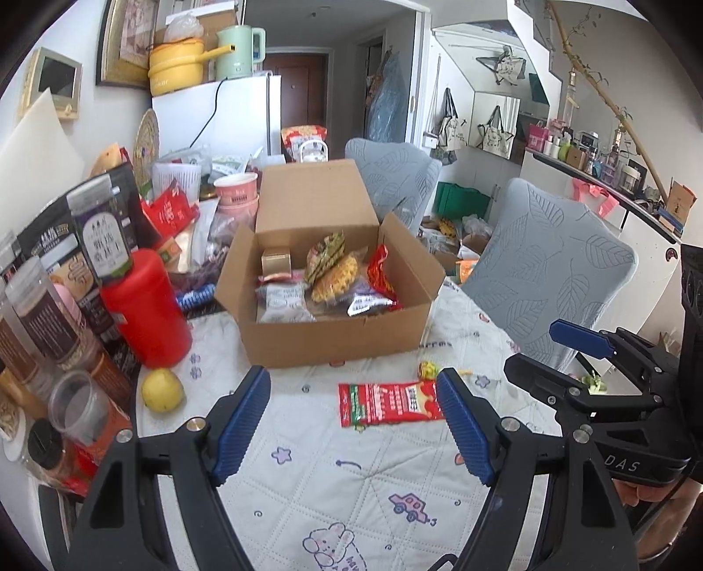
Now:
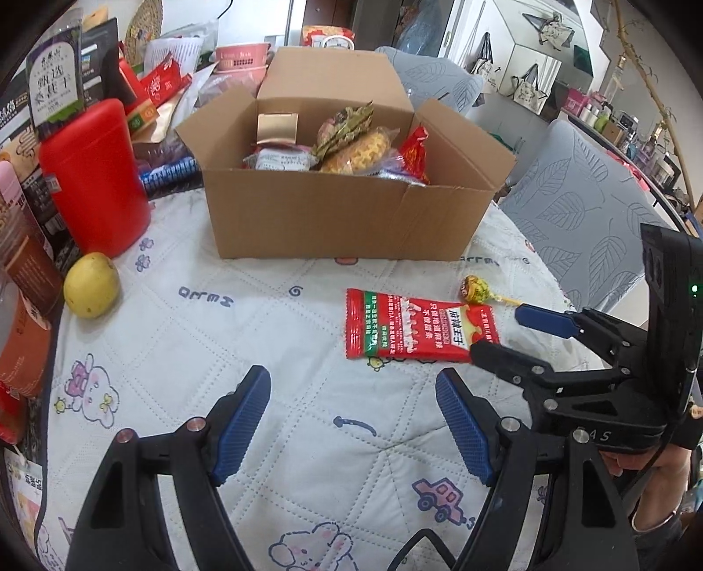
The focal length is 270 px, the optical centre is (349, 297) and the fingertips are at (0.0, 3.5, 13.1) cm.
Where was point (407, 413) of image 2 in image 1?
[381, 455]
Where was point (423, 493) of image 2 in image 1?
[396, 502]
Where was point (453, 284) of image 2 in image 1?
[414, 367]
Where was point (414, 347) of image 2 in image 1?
[383, 416]
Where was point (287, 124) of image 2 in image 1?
[283, 263]
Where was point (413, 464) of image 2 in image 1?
[388, 485]
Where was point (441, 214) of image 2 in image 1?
[393, 327]
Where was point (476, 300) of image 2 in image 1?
[428, 378]
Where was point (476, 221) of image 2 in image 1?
[421, 323]
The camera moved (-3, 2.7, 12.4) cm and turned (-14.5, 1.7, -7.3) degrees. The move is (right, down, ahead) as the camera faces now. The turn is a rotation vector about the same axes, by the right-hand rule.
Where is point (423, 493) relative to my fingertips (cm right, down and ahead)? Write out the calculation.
Match in image 1: (396, 502)
Lens distortion: too large to triangulate
Depth ≈ 13.4 cm
Right of the camera ≈ 4.7 cm
Down from the camera ≈ 12.4 cm
Offset = (right, down, depth) − fingertips = (4.7, 12.4, 13.4) − (0.0, 3.5, 13.1) = (4.7, 8.9, 0.3) cm
Is that point where the fingertips would close? no
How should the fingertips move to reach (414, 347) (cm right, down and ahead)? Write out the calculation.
Match in image 1: (383, 416)
Lens distortion: small
Without the rotation = (383, 416) rotated by (14.5, -1.7, 7.3) degrees = (363, 344)
Parallax in x = 363 − 414 = -51 px
Pixels from centre = 363 − 349 = 14 px
Depth = (focal length × move right − pixels from centre × move ahead) ÷ parallax = (270 × (-3) − 14 × 12.4) ÷ (-51) = (-810 − 173.6) ÷ (-51) = -983.6 ÷ (-51) = 19.3 cm
Right of the camera ≈ 4.8 cm
Down from the camera ≈ 3.7 cm
Offset = (right, down, depth) − fingertips = (4.8, 3.7, 19.3) − (0.0, 3.5, 13.1) = (4.8, 0.2, 6.2) cm
Is that point where the fingertips would close? no
